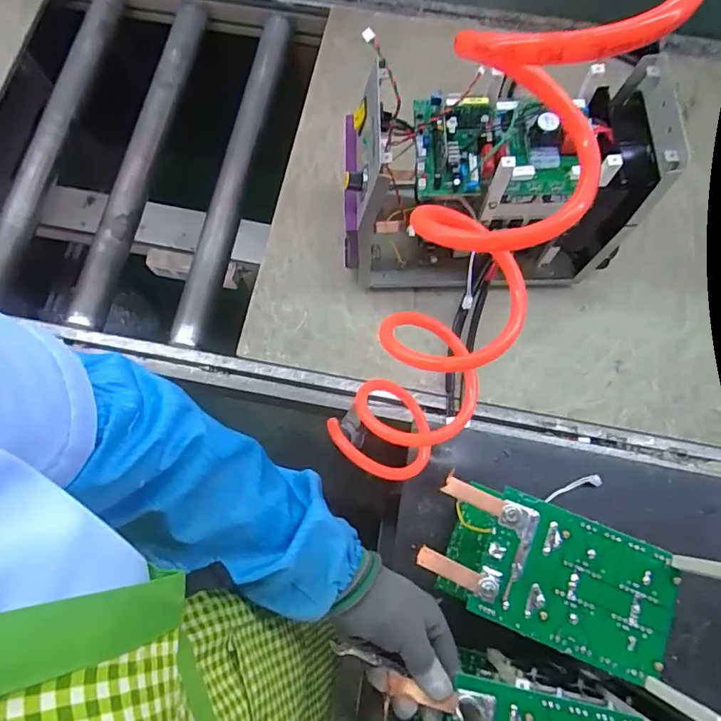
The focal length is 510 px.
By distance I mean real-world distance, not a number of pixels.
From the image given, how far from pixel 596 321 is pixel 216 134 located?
998mm

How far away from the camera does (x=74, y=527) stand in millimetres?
189

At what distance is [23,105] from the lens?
112.7 centimetres

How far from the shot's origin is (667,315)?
67.5cm

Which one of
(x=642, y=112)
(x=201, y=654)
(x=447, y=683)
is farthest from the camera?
(x=642, y=112)

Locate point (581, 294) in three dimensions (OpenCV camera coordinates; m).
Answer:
(0.291, -0.087, 0.667)

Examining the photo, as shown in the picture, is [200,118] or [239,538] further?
[200,118]

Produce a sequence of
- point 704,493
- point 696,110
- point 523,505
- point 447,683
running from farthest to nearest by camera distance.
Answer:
point 696,110, point 704,493, point 523,505, point 447,683

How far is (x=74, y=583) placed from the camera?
0.580 ft

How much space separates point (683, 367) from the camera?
2.085ft

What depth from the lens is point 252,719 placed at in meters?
0.364

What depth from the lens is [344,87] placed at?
766 mm

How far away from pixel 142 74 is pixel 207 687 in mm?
1334

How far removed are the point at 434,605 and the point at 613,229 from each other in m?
0.432

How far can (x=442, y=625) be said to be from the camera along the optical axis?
436 mm

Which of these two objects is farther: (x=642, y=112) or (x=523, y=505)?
(x=642, y=112)

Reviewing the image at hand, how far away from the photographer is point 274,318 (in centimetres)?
66.5

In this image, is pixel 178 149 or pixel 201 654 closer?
pixel 201 654

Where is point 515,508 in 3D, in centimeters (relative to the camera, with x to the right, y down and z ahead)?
(14.1, 13.4, 46.0)

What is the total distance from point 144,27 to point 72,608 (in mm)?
1322

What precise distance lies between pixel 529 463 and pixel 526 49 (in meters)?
0.522

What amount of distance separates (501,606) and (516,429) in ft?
0.785

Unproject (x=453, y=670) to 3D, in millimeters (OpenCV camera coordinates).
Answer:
(78, 258, 422)
